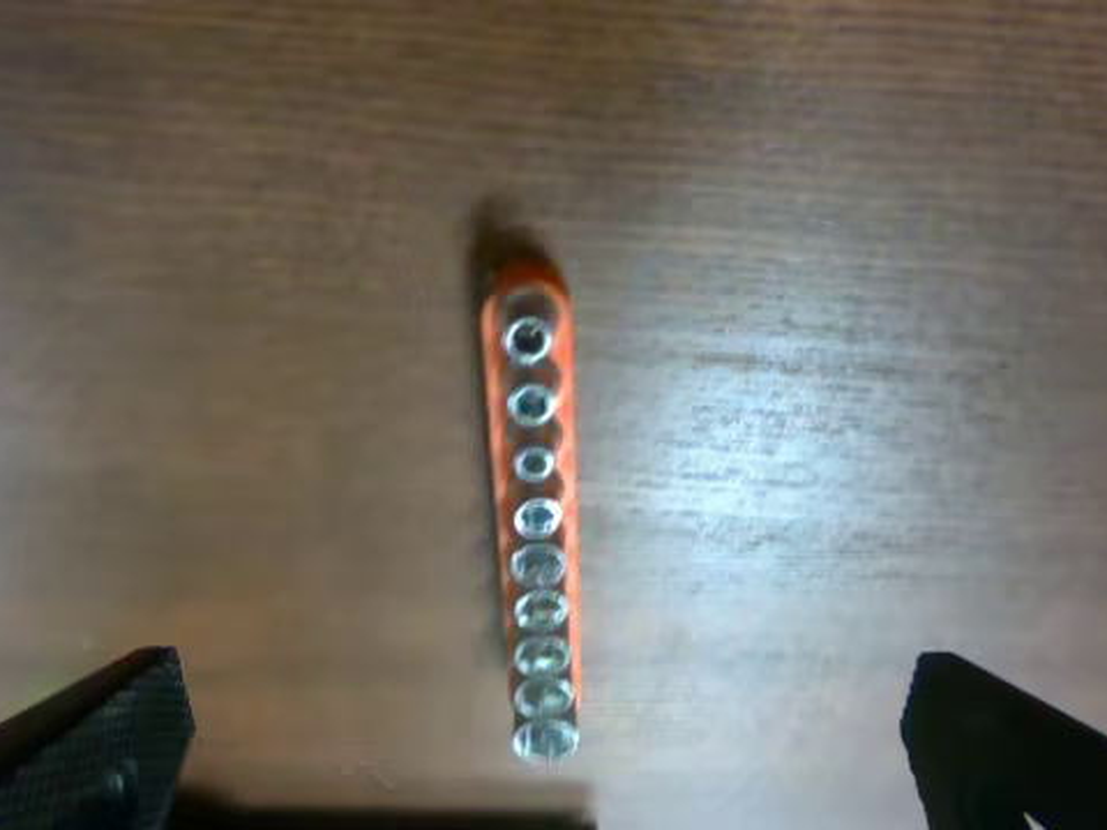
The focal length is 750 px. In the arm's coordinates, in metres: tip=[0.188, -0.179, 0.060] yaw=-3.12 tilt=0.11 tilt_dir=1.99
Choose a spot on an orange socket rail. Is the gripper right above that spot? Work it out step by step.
Orange socket rail: pixel (526, 310)
Where the gripper would land: (526, 458)
Error right in the image ≈ 0.000 m
Error up in the image ≈ 0.027 m
Image right, in the arm's axes = (cos(yaw), sin(yaw)) = (cos(-3.12), sin(-3.12)) = (-1.000, -0.022)
Image up, in the arm's axes = (-sin(yaw), cos(yaw)) = (0.022, -1.000)
Move = error right × image right + error up × image up = 0.000 × (-1.000, -0.022) + 0.027 × (0.022, -1.000) = (0.001, -0.027) m
New position = tip + move = (0.188, -0.179) + (0.001, -0.027) = (0.189, -0.206) m
Length of the move = √(0.001² + (-0.027)²) = 0.027 m
Lined up (within 0.02 m)? 0.027 ≥ 0.02, so no
